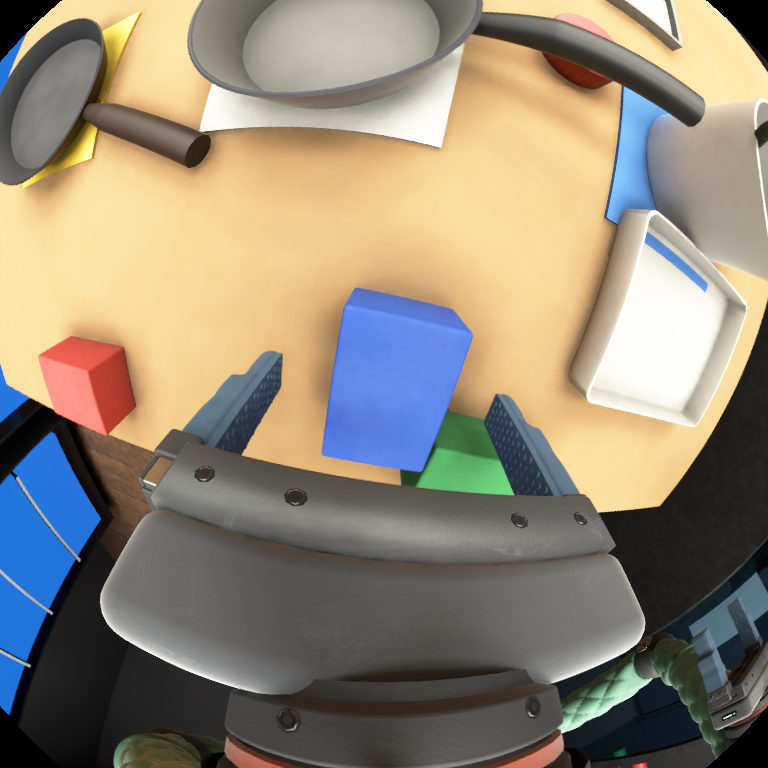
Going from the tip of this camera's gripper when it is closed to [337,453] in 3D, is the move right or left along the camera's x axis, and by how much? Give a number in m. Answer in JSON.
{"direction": "left", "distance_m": 0.028}

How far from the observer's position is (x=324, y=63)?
0.093m

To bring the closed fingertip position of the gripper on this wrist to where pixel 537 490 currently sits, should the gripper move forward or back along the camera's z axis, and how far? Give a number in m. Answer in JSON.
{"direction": "back", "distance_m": 0.054}

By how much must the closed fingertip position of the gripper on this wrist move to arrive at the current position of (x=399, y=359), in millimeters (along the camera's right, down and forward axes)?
(4, -14, -20)

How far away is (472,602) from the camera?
0.135 feet

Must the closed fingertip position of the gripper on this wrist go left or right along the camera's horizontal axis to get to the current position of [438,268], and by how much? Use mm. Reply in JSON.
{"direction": "right", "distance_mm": 27}

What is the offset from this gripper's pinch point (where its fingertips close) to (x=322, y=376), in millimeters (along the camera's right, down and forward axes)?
(-42, -8, 35)

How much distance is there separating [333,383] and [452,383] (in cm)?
5.5

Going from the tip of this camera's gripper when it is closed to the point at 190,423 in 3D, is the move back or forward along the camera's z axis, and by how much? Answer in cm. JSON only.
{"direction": "back", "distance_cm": 6.9}

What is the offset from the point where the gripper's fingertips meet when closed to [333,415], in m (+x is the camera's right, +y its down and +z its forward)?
(-0.028, 0.012, -0.005)

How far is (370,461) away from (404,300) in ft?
0.290

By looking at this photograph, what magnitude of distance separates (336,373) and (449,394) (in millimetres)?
54

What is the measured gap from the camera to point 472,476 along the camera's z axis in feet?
0.551

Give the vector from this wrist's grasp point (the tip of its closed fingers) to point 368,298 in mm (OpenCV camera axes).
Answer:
(-10, -44, -13)

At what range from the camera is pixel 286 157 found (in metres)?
0.125

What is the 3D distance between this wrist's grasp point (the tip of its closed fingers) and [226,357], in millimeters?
113

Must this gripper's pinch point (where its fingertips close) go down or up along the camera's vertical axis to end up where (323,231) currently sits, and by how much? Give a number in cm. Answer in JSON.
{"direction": "up", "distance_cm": 8.5}

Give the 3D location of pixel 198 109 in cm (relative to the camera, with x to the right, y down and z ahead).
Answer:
(-11.1, -16.5, 10.2)

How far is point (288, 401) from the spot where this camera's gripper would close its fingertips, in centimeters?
8.1

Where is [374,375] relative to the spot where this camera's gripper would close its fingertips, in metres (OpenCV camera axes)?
(-0.007, -0.007, -0.016)
